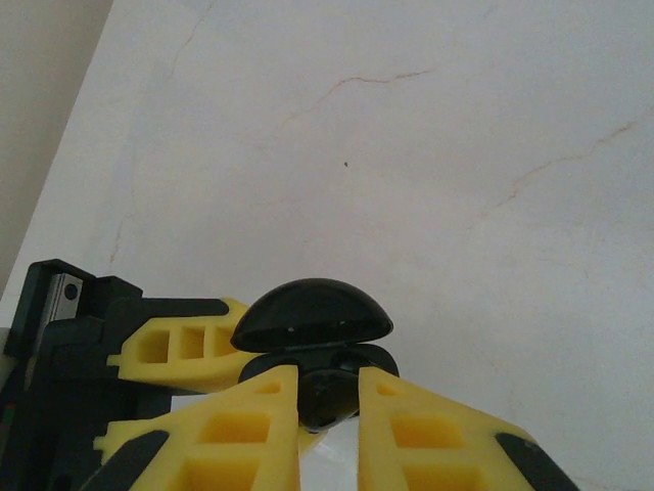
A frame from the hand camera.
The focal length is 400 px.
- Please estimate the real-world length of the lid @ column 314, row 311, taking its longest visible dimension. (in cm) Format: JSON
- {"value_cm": 4.0}
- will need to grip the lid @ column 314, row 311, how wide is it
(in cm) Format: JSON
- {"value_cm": 1.9}
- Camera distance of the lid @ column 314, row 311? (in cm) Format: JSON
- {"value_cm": 11.1}
